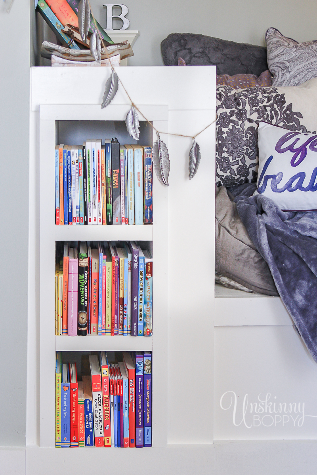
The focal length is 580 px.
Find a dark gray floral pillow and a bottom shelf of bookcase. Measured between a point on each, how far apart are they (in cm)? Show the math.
Dark gray floral pillow: pixel (245, 128), depth ≈ 175.5 cm
Bottom shelf of bookcase: pixel (102, 343), depth ≈ 148.0 cm
Difference in the image plane ≈ 72.9 cm
Depth difference = 175.5 − 148.0 = 27.5 cm
Straight-line distance = √(difference in the image plane² + depth difference²) = √(72.9² + 27.5²) = 77.9 cm
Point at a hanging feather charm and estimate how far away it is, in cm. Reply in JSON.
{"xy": [161, 160], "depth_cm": 143.9}
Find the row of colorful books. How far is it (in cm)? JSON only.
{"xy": [104, 183], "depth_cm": 145.9}
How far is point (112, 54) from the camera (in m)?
1.466
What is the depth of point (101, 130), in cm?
178.2
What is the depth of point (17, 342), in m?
1.472
